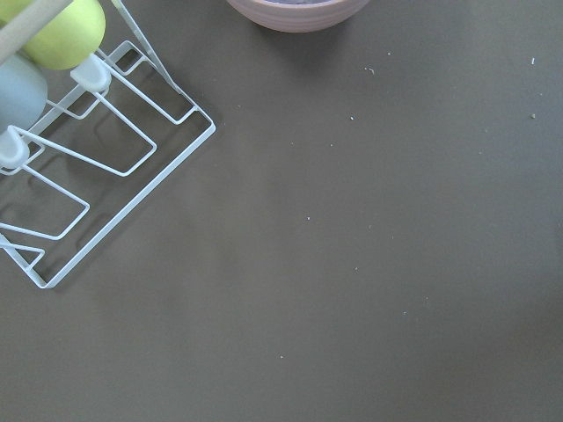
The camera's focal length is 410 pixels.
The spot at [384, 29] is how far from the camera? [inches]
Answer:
16.7
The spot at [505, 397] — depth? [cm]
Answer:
36.8
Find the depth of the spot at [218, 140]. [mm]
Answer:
412
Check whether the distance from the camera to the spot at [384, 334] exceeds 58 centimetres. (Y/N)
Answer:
N.
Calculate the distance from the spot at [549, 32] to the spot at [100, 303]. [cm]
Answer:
52.7
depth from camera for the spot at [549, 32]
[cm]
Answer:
42.0
